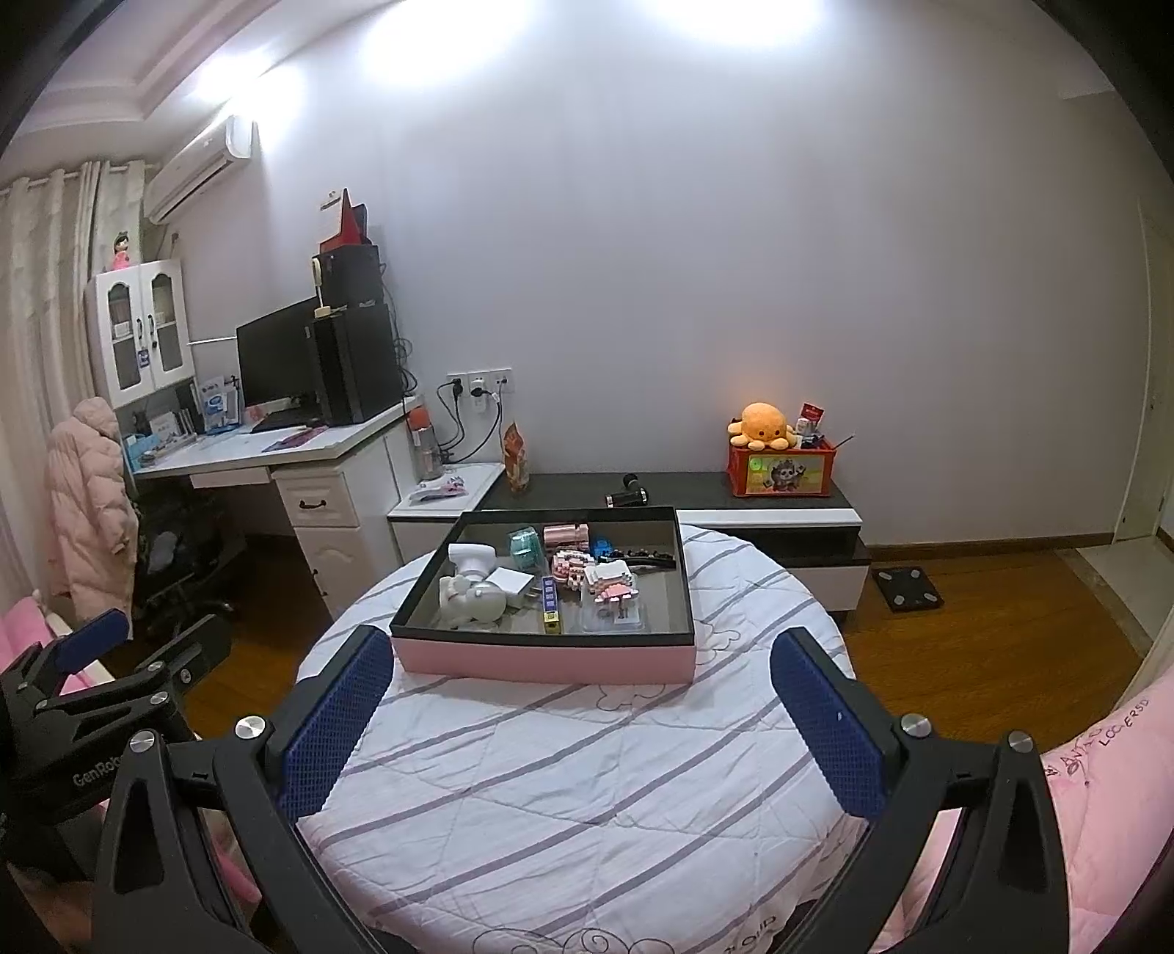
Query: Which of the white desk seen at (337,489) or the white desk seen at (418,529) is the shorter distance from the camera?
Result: white desk seen at (337,489)
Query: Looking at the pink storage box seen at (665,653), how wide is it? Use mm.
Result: 298
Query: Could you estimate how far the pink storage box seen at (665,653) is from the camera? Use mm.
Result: 359
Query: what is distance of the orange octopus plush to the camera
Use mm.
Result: 1249
